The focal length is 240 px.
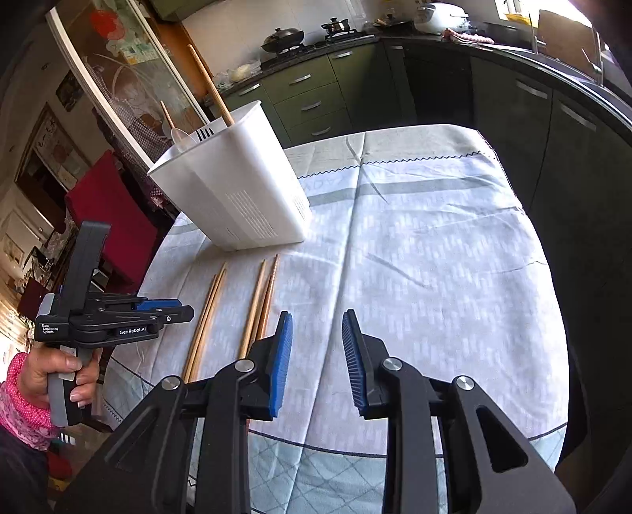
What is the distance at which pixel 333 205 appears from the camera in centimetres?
30.7

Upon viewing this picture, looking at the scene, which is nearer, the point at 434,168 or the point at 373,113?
the point at 434,168

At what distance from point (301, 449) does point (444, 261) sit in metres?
0.21

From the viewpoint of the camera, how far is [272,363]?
0.08 metres

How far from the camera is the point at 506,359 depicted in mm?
139

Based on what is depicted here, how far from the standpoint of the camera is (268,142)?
206 mm

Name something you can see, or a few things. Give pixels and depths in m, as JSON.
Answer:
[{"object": "holder", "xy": [233, 189], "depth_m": 0.225}, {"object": "pale patterned cloth", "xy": [435, 257], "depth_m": 0.216}, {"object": "red chair", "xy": [107, 213], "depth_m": 0.792}, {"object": "chopsticks", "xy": [257, 312], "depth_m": 0.254}]

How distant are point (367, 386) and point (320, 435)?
0.14 m

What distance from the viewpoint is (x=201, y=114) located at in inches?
50.22

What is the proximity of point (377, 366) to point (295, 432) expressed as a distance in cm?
14.5

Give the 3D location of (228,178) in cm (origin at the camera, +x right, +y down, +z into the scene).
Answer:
(-8.1, -7.8, 21.2)

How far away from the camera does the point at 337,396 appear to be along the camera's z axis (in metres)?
0.18

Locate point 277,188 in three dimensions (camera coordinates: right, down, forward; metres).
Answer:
(-0.036, -0.070, 0.226)

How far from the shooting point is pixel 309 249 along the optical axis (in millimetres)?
280

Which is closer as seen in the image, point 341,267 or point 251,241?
point 341,267

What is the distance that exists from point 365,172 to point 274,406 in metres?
0.32

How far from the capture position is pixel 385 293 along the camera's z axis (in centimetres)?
21.5
